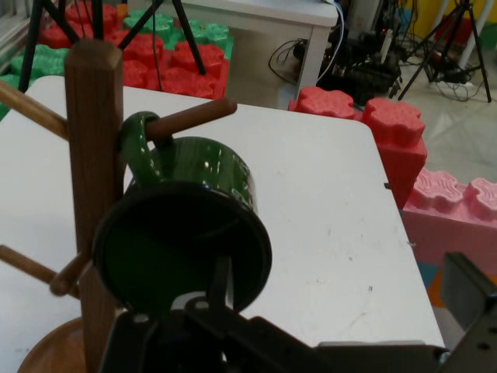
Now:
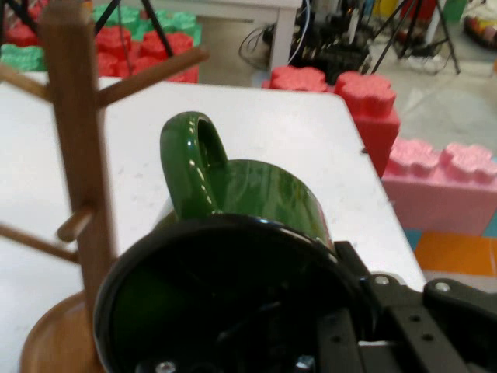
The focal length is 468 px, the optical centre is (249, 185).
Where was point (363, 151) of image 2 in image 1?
[386, 186]
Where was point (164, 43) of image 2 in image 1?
[195, 55]
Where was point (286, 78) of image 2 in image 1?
[314, 99]
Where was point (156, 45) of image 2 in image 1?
[187, 56]
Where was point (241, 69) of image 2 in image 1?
[269, 81]
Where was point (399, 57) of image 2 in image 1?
[430, 81]
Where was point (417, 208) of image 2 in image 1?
[437, 242]
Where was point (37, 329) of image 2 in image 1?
[39, 349]
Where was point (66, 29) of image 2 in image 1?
[91, 72]
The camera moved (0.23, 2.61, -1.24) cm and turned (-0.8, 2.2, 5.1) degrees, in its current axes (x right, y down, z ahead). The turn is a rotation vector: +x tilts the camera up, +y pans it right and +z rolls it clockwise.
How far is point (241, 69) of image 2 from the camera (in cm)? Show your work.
Match in image 1: (269, 81)
Lens distortion: small
Without the rotation = (269, 81) rotated by (0.8, -2.2, -5.1) degrees = (241, 74)
Shift in y = 74 - 69 = 5 px, too small to triangulate
Depth: about 231.7 cm
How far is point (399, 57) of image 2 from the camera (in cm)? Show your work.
Match in image 1: (430, 81)
Lens distortion: small
Without the rotation = (430, 81) rotated by (0.8, -2.2, -5.1) degrees = (400, 61)
Shift in y = 61 - 57 = 4 px, too small to triangulate
Depth: about 247.3 cm
